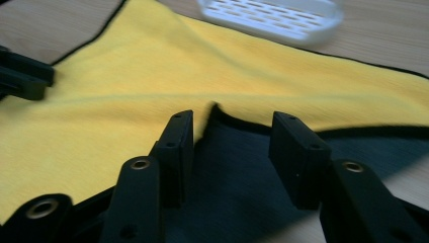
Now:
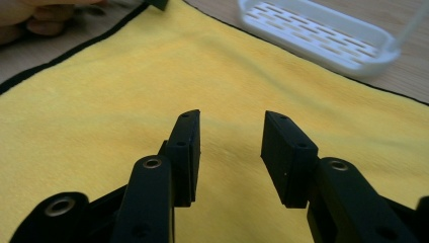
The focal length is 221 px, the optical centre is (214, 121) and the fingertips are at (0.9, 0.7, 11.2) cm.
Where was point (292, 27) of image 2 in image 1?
[248, 12]
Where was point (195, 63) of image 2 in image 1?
[163, 53]
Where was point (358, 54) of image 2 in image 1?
[308, 25]
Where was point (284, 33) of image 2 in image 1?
[240, 19]
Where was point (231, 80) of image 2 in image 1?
[192, 63]
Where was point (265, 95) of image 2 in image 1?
[221, 73]
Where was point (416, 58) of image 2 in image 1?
[367, 21]
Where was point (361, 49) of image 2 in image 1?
[311, 20]
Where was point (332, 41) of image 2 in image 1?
[284, 18]
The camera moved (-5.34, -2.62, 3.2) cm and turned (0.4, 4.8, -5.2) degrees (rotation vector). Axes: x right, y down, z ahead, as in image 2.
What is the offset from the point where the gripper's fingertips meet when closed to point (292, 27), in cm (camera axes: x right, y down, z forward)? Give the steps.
Same point in image 1: (248, 12)
Lens distortion: small
Corrected for the turn = (248, 12) rotated by (-0.4, -4.8, 5.2) degrees = (239, 18)
Parallax in x = 239 − 292 = -53 px
Pixels from centre = 239 − 214 = 25 px
Depth = (focal length × move right − pixels from centre × move ahead) ÷ parallax = (221 × (-5.34) − 25 × 3.2) ÷ (-53) = (-1180.14 − 80) ÷ (-53) = -1260.14 ÷ (-53) = 23.8 cm
Right of the camera ≈ 8.6 cm
Down from the camera ≈ -10.2 cm
Offset = (right, down, depth) − fingertips = (8.6, -10.2, 23.8) − (0.9, 0.7, 11.2) = (7.7, -10.9, 12.6) cm
Would the fingertips close on that exact spot? no
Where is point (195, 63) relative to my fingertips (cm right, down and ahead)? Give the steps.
Same point in image 1: (163, 53)
Lens distortion: small
Corrected for the turn = (163, 53) rotated by (-0.4, -4.8, 5.2) degrees = (150, 48)
Parallax in x = 150 − 195 = -45 px
Pixels from centre = 150 − 214 = -64 px
Depth = (focal length × move right − pixels from centre × move ahead) ÷ parallax = (221 × (-5.34) − (-64) × 3.2) ÷ (-45) = (-1180.14 − (-204.8)) ÷ (-45) = -975.34 ÷ (-45) = 21.7 cm
Right of the camera = (x − centre x) × depth ÷ focal length = (195 − 214) × 21.7 ÷ 221 = -1.9 cm
Down from the camera = (y − centre y) × depth ÷ focal length = (63 − 121) × 21.7 ÷ 221 = -5.7 cm
Offset = (right, down, depth) − fingertips = (-1.9, -5.7, 21.7) − (0.9, 0.7, 11.2) = (-2.8, -6.4, 10.5) cm
Would the fingertips close on that exact spot? no
